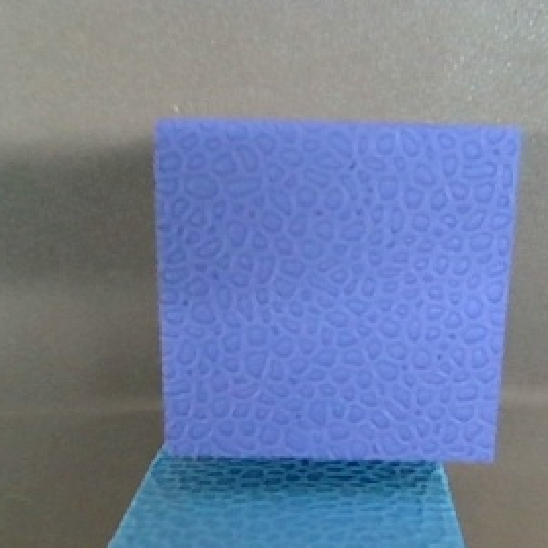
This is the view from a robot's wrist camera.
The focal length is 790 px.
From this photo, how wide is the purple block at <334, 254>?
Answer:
Around 5.8 centimetres
